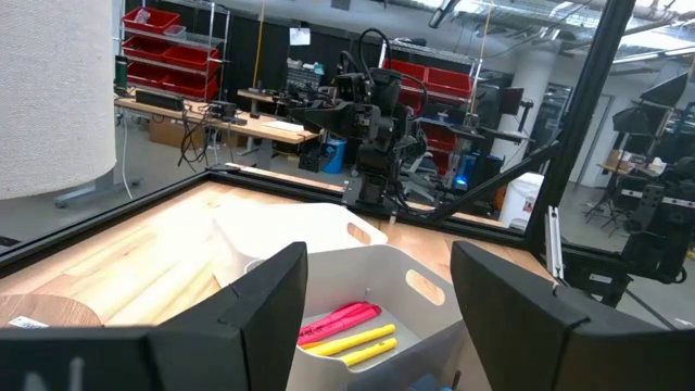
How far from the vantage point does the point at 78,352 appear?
3.5 centimetres

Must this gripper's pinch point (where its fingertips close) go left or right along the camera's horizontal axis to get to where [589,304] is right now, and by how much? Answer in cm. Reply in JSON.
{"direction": "right", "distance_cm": 3.5}

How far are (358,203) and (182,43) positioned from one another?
4.530 m

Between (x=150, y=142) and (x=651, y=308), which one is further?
(x=150, y=142)

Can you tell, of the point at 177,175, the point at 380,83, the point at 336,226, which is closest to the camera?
the point at 336,226

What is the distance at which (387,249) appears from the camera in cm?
42.7

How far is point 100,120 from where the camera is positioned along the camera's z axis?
0.205 meters

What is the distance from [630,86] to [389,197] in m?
5.334

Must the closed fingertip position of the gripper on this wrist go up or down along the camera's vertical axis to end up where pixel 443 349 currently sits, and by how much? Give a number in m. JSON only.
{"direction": "down", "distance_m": 0.111}

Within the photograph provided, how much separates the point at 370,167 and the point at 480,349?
0.664 metres

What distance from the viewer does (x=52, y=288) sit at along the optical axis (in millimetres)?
360

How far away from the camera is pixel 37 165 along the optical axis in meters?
0.172

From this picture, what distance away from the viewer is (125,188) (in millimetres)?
2683

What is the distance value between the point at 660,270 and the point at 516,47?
4408 mm

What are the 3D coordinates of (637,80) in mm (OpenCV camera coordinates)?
(3703, -1518, 4480)

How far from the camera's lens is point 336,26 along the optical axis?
4502 millimetres

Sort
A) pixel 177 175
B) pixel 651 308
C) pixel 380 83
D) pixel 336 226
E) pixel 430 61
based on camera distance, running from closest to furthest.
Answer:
pixel 336 226 → pixel 380 83 → pixel 651 308 → pixel 177 175 → pixel 430 61

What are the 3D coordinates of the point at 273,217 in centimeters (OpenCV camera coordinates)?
(-10.4, 2.6, 47.5)

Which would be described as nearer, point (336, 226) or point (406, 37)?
point (336, 226)

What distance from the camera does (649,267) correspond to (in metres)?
0.753

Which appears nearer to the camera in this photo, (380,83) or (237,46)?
(380,83)

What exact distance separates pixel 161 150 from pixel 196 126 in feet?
7.491

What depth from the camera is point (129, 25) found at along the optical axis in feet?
13.332

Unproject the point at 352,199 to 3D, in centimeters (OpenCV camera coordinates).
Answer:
(0.4, 0.1, 78.0)

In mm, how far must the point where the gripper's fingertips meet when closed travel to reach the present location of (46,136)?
181

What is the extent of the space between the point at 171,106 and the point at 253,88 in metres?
2.862

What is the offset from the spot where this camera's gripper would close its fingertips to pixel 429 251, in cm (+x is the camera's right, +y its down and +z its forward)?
(13.7, 7.9, 54.6)
